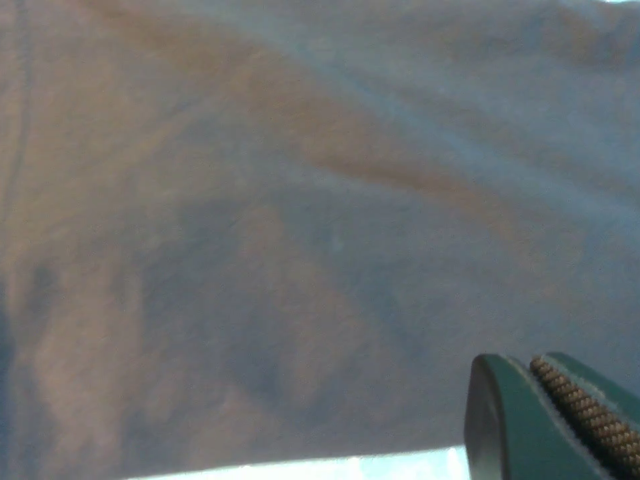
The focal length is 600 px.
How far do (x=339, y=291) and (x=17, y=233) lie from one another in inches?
5.62

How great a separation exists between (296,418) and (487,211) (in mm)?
139

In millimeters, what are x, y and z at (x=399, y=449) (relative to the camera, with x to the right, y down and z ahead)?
(36, 96, 276)

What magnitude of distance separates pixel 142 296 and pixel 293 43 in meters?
0.14

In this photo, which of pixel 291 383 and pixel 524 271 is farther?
pixel 524 271

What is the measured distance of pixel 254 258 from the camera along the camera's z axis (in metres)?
0.28

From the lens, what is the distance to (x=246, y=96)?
0.947ft

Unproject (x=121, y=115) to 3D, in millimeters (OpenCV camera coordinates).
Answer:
(-90, -56, 271)

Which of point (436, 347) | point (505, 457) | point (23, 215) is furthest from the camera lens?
point (436, 347)

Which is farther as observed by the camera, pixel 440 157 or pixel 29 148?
pixel 440 157

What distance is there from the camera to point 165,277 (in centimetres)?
26.3

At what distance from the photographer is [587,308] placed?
0.32 meters

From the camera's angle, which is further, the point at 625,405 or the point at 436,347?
the point at 436,347

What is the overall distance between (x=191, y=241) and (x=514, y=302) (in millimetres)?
162

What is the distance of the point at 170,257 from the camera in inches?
10.45

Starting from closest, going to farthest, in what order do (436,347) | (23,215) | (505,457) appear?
(505,457)
(23,215)
(436,347)

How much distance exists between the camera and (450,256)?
30.1cm

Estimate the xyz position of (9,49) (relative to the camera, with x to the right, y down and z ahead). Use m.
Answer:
(-0.137, -0.084, 0.262)

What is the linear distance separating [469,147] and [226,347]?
159 mm

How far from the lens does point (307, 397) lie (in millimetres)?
270

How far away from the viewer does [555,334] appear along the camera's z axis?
1.007ft

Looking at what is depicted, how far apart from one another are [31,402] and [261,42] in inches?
7.63

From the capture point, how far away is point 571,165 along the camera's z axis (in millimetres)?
330
